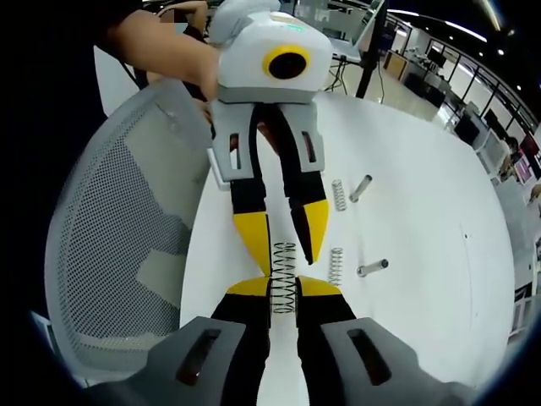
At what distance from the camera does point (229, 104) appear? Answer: Roughly 0.112 metres from the viewpoint.
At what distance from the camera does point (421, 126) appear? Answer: Roughly 0.468 metres from the viewpoint.
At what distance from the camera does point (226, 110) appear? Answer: Roughly 0.111 metres from the viewpoint.
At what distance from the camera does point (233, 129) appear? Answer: Roughly 0.113 metres from the viewpoint.
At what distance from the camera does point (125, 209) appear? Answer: Roughly 0.163 metres from the viewpoint.
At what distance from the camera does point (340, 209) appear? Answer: Roughly 0.265 metres from the viewpoint.
